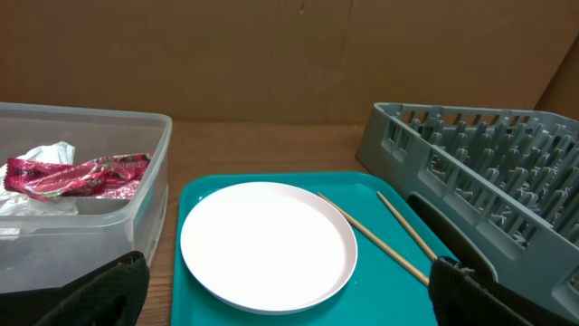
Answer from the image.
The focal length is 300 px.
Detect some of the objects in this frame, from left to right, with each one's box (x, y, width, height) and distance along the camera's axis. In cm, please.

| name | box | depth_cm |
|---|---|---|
| clear plastic bin | [0, 102, 172, 190] | 19.3 |
| white crumpled tissue | [0, 141, 78, 99] | 25.6 |
| red snack wrapper | [5, 153, 147, 48] | 32.0 |
| teal tray | [171, 172, 282, 154] | 29.7 |
| white plate | [181, 182, 176, 132] | 31.9 |
| wooden chopstick | [318, 193, 111, 93] | 31.9 |
| gray dish rack | [356, 103, 223, 218] | 25.7 |
| wooden chopstick | [377, 191, 60, 70] | 38.2 |

